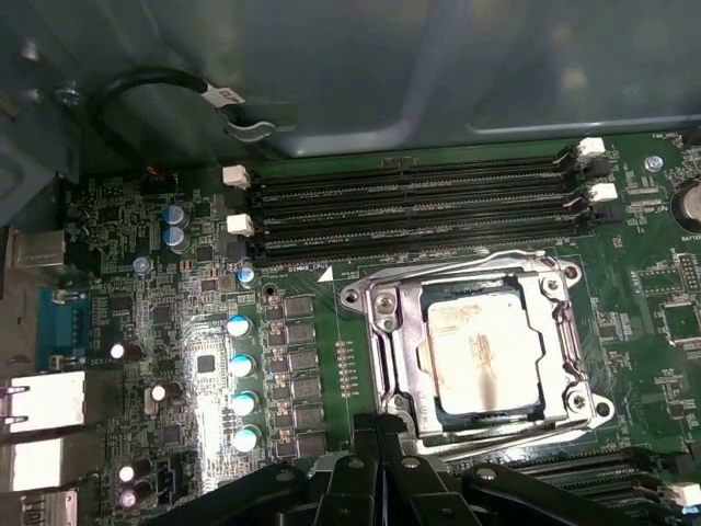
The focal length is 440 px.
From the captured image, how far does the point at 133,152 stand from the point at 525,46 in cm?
14.0

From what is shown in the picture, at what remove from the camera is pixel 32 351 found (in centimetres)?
15.0

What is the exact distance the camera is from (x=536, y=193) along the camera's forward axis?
7.45 inches

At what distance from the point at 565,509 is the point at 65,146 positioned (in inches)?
6.71

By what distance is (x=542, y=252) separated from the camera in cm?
18.0

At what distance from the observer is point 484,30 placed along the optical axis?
12.9cm

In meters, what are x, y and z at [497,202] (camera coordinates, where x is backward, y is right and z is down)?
(-0.188, 0.065, -0.028)

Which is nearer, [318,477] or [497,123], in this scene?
[318,477]

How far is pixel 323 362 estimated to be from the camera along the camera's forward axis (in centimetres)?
17.0

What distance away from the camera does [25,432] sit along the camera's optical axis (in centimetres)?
13.2

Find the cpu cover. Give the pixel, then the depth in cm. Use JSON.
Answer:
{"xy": [397, 355], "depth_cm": 16.7}

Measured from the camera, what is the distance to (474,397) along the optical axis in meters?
0.16

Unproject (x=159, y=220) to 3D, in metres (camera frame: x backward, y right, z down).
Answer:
(-0.179, -0.078, -0.019)

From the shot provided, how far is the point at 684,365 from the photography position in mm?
178

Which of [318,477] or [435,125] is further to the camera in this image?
[435,125]

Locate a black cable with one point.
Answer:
(167, 76)

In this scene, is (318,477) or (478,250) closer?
(318,477)

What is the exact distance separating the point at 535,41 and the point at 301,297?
0.387ft

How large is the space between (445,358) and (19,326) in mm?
150
